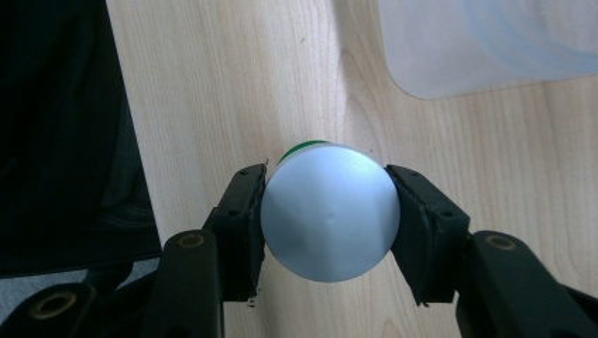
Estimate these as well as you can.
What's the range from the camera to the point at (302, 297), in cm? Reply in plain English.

About 19.6 cm from the camera.

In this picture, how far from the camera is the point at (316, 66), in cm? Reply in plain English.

Somewhere near 18.4 cm.

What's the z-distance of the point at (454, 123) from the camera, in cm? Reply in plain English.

The point at (454, 123) sits about 19.0 cm away.

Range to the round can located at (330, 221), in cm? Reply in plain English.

I'd estimate 8.7 cm.

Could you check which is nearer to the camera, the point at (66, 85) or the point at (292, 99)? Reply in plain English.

The point at (292, 99) is closer to the camera.

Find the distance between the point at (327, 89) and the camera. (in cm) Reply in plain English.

Somewhere near 18.6 cm.

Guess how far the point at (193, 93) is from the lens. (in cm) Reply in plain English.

The camera is 18.3 cm from the point at (193, 93).

